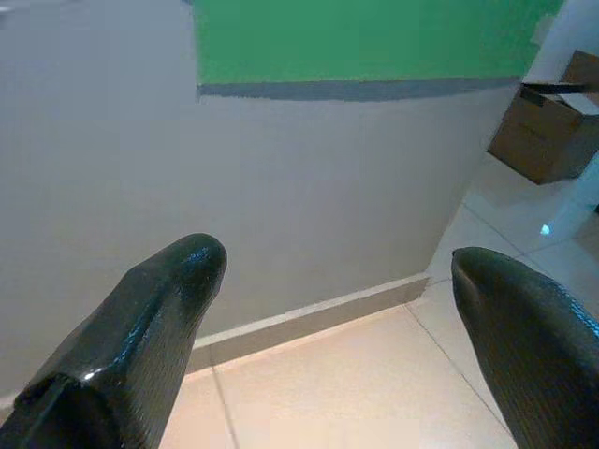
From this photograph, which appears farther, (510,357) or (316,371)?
(316,371)

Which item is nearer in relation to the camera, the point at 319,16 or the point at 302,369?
the point at 319,16

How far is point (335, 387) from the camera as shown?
2.808 ft

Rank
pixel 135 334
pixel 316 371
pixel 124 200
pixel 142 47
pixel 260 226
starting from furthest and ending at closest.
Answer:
pixel 316 371
pixel 260 226
pixel 124 200
pixel 142 47
pixel 135 334

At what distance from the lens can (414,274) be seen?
100.2cm

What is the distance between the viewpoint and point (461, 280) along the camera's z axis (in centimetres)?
10.0

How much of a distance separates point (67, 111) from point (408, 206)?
0.63m

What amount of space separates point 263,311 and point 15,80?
2.048 ft

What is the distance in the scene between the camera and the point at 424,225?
0.87 meters

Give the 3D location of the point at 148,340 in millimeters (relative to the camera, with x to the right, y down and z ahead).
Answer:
(-26, 19, 63)

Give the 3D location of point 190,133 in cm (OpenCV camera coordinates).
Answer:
(-14.3, -11.8, 48.1)

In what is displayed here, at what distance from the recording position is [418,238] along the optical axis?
2.949 feet

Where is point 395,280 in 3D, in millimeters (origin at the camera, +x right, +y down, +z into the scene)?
(239, 140, 983)

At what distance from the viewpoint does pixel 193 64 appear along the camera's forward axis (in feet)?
1.40

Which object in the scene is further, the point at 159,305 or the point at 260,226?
the point at 260,226

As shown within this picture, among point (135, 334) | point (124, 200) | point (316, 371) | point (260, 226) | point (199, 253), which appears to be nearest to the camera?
point (135, 334)

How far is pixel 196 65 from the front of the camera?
42.8cm

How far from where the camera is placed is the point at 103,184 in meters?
0.48

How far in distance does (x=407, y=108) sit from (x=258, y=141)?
0.25m

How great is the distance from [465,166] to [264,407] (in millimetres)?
670

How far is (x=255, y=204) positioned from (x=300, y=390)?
468 millimetres

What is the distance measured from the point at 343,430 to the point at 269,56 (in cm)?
73.4

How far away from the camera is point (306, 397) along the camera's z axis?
0.83 metres
